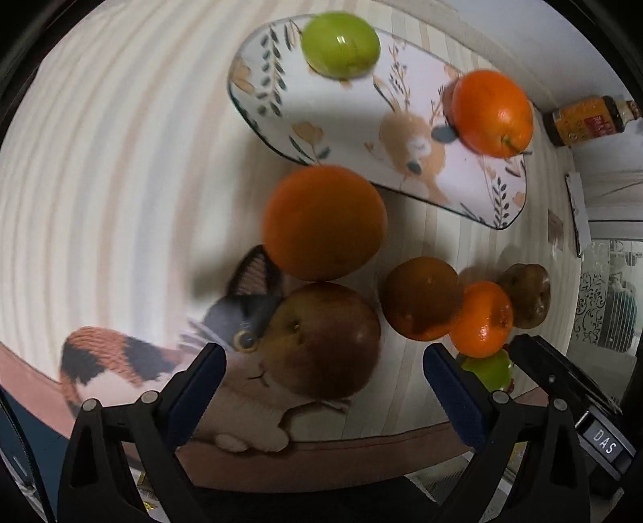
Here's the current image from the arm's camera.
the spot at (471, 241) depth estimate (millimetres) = 191
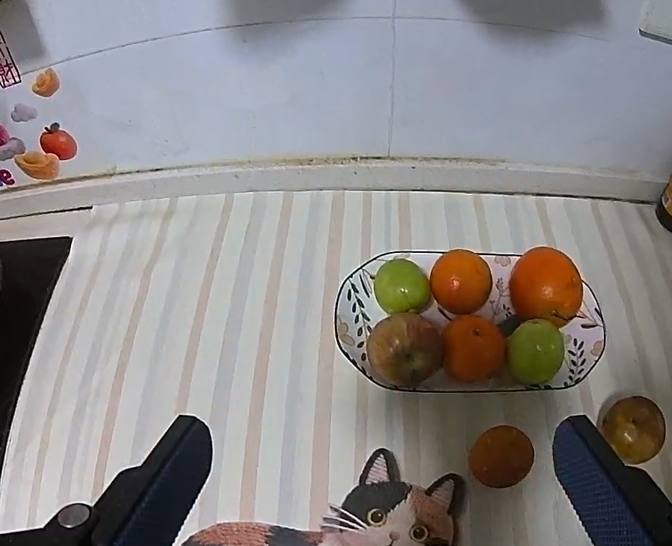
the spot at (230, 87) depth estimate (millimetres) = 470
